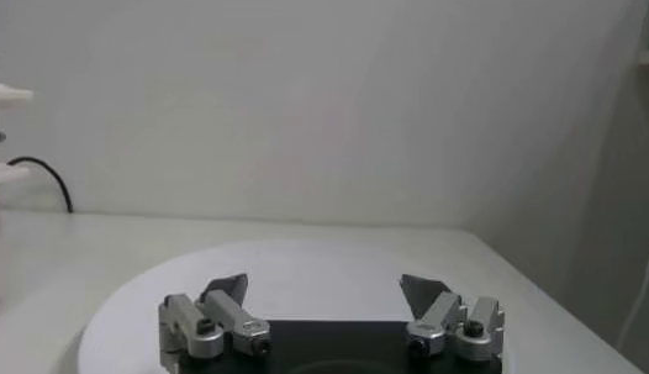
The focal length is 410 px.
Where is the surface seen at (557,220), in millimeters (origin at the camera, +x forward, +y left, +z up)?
(661, -372, -53)

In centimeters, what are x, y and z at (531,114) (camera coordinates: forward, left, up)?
(61.8, -30.9, 10.9)

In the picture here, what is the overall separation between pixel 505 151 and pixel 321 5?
351 mm

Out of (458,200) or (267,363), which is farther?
(458,200)

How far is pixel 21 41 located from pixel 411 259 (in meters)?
0.630

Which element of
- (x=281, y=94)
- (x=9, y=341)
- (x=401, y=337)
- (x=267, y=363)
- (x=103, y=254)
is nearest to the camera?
(x=267, y=363)

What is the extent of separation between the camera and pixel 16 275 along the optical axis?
40.4 centimetres

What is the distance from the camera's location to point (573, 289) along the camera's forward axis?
693 millimetres

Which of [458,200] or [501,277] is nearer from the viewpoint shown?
[501,277]

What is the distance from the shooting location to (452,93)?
1.982 ft

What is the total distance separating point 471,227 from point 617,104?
280 millimetres

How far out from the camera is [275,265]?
1.466 ft

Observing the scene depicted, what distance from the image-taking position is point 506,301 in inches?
16.61

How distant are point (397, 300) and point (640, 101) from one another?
0.515 metres

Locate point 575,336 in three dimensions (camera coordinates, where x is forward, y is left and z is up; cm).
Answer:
(36.3, -22.1, -13.2)

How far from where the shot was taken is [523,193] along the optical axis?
64.7 cm

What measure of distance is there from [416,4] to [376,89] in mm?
128

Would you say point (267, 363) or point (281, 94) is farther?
point (281, 94)

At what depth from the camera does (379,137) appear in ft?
2.015

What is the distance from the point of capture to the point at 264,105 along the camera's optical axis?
1.953 feet

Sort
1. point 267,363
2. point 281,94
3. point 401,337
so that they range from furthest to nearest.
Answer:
1. point 281,94
2. point 401,337
3. point 267,363

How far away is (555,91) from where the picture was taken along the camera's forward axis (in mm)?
612

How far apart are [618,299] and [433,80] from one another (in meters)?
0.493
